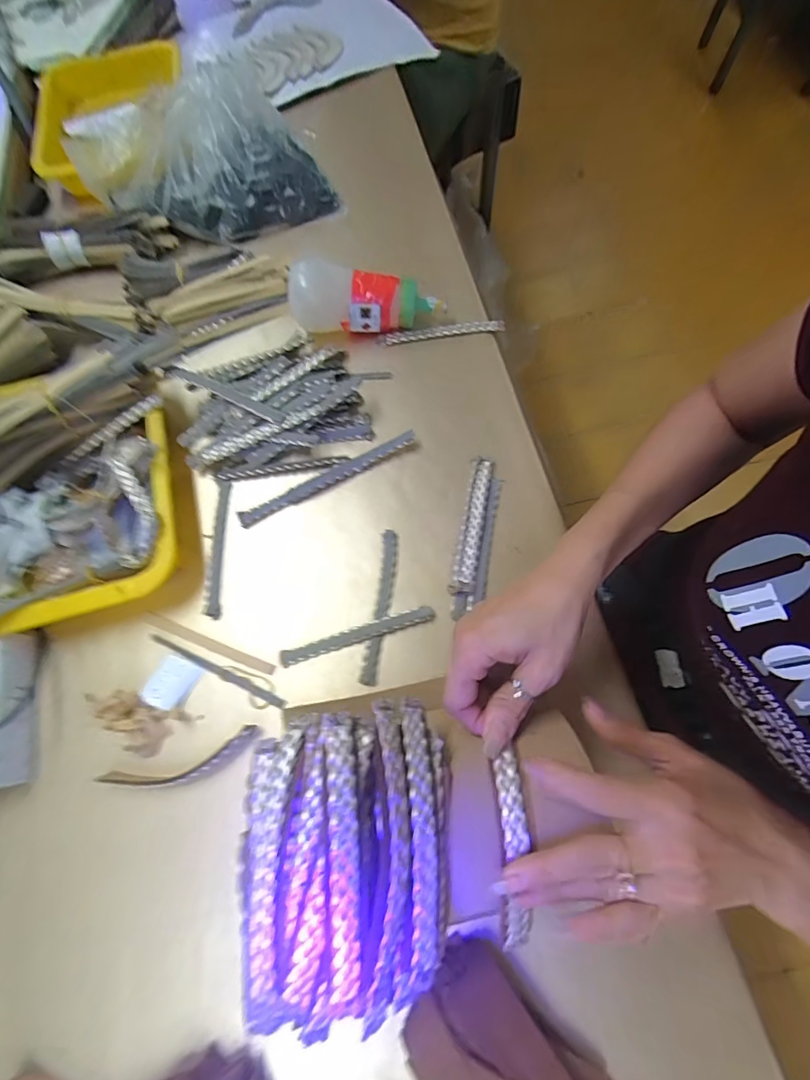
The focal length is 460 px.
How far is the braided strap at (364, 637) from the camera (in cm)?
39.2
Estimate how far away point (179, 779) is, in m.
0.351
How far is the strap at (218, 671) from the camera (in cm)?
39.3
